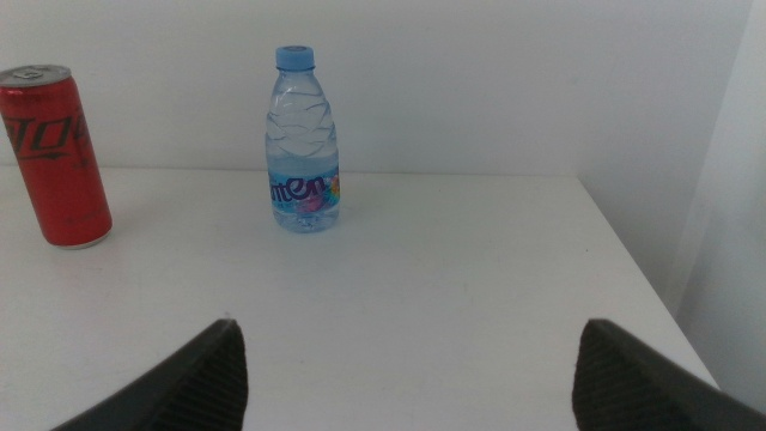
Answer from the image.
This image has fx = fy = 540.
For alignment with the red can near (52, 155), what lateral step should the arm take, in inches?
10.9 inches left or so.

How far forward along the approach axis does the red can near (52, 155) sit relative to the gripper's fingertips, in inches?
Something like 13.0 inches.

